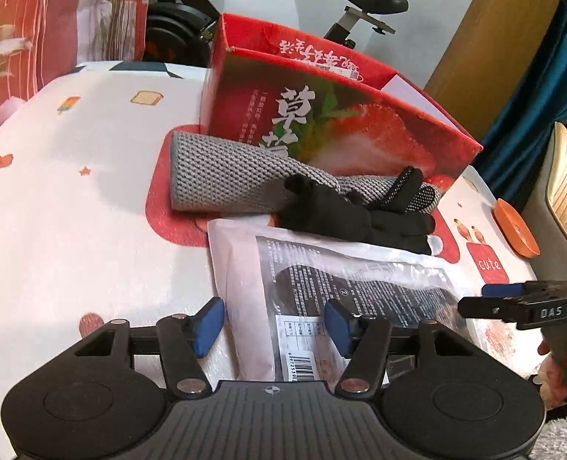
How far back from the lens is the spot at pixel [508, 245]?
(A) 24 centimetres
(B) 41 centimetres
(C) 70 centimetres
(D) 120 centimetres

(B) 41 centimetres

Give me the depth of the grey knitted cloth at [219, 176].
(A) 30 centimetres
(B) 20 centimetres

(B) 20 centimetres

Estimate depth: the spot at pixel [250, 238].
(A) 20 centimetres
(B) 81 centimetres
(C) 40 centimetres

(A) 20 centimetres

